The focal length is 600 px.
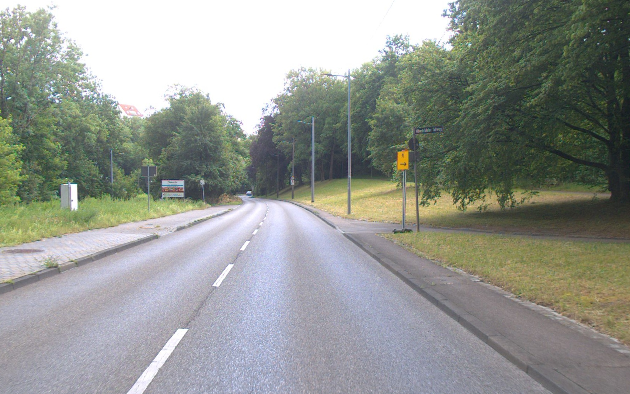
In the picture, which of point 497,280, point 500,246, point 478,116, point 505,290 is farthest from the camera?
point 478,116

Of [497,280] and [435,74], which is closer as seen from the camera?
[497,280]

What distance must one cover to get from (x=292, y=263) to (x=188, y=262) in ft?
8.00

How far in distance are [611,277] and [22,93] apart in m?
54.1

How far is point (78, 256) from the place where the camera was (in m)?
13.9

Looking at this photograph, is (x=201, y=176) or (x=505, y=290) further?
(x=201, y=176)

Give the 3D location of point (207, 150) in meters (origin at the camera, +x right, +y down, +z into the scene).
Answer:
(-13.04, -5.39, 71.99)

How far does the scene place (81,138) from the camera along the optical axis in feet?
240

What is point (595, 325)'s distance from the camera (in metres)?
6.47

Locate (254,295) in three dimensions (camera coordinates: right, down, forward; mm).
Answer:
(-928, 1429, 9074)

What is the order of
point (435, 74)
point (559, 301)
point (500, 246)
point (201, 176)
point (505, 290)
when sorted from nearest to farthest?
point (559, 301) < point (505, 290) < point (500, 246) < point (435, 74) < point (201, 176)

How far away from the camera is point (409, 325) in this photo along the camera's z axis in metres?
7.02

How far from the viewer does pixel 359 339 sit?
6.31 metres

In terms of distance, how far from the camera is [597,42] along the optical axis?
16961 mm

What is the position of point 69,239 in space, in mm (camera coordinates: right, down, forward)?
(-7758, 1290, 18678)

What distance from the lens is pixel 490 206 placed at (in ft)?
99.8

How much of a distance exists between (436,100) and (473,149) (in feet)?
14.8

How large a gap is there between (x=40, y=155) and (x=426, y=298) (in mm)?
58697

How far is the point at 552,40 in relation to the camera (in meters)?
13.7

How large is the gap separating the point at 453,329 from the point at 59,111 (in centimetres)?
6803

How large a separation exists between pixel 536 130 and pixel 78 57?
51.3 meters

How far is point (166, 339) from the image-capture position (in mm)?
6305

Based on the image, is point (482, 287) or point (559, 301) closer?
point (559, 301)
